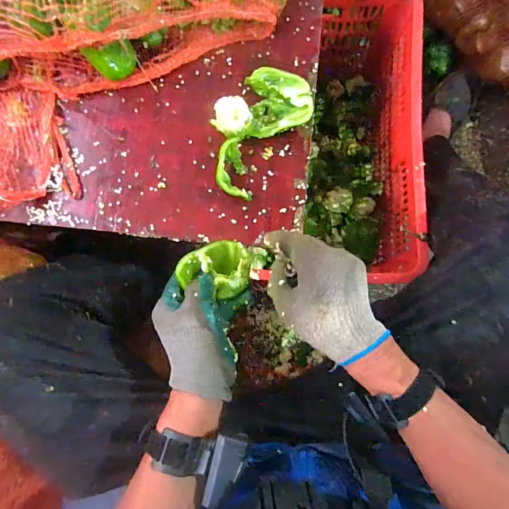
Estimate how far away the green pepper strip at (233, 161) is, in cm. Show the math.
Edge pixels: (233, 137), (246, 200)
Real size ≈ 9.1 cm
Apparent size = √((246 − 233)² + (200 − 137)²) = 64 px
Focal length ≈ 360 px
Distance = focal length × real size / apparent size = 360 × 9.1 / 64 = 51.2 cm
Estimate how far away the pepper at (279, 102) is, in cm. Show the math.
Edge pixels: (268, 66), (268, 137)
Real size ≈ 10.1 cm
Apparent size = 137 − 66 = 71 px
Distance = focal length × real size / apparent size = 360 × 10.1 / 71 = 51.2 cm
